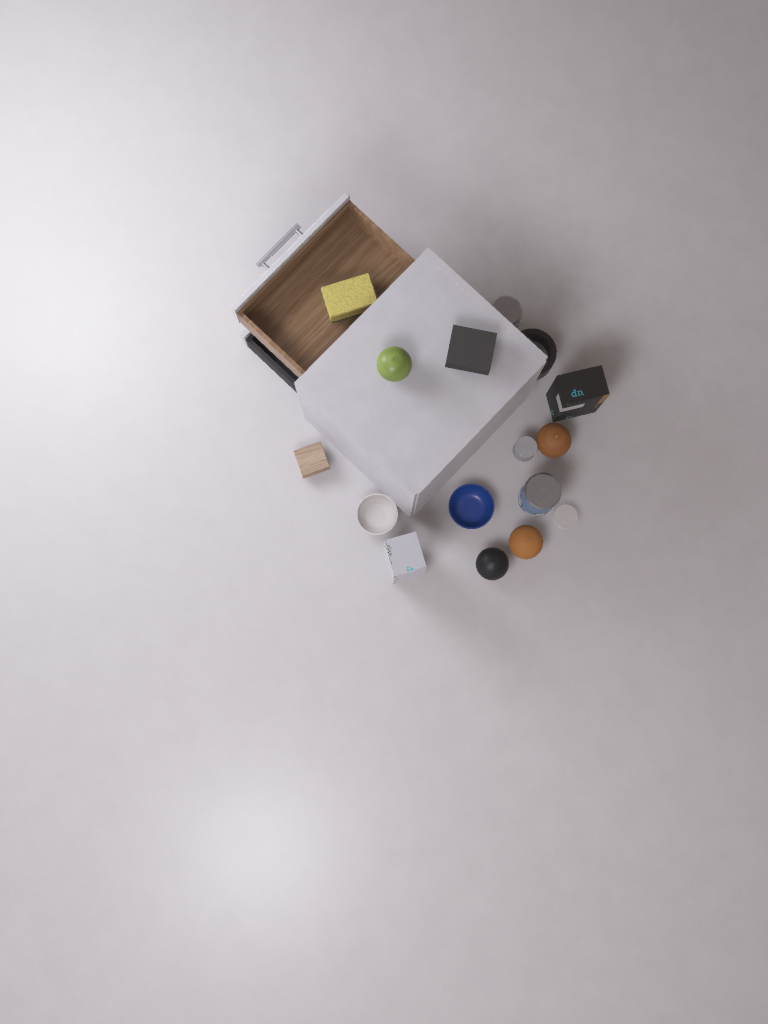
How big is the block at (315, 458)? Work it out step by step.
Actual span ≈ 5.9 cm
Endpoints: (298, 464), (325, 455)
Apparent span = √((325 − 298)² + (464 − 455)²) = 28 px
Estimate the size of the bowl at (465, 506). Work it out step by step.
Actual span ≈ 9.2 cm
Endpoints: (448, 506), (493, 506)
Apparent span = 493 − 448 = 45 px
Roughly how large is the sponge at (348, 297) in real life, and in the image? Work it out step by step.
Actual span ≈ 9.6 cm
Endpoints: (325, 305), (374, 290)
Apparent span = √((374 − 325)² + (305 − 290)²) = 51 px
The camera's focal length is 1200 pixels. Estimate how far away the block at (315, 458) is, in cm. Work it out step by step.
Depth = focal length × actual span ÷ apparent span = 1200 × 5.9 ÷ 28 = 252.9 cm
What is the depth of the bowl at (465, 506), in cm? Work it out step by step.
Depth = focal length × actual span ÷ apparent span = 1200 × 9.2 ÷ 45 = 245.3 cm
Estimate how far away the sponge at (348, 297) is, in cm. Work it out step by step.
Depth = focal length × actual span ÷ apparent span = 1200 × 9.6 ÷ 51 = 225.9 cm
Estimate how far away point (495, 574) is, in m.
2.379
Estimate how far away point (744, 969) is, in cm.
233.5
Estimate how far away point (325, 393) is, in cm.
217.2
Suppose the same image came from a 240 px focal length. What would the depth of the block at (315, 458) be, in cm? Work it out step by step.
Depth = focal length × actual span ÷ apparent span = 240 × 5.9 ÷ 28 = 50.6 cm
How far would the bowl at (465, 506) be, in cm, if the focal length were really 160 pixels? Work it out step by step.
Depth = focal length × actual span ÷ apparent span = 160 × 9.2 ÷ 45 = 32.7 cm
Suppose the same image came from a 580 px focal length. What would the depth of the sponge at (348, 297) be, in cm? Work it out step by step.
Depth = focal length × actual span ÷ apparent span = 580 × 9.6 ÷ 51 = 109.2 cm
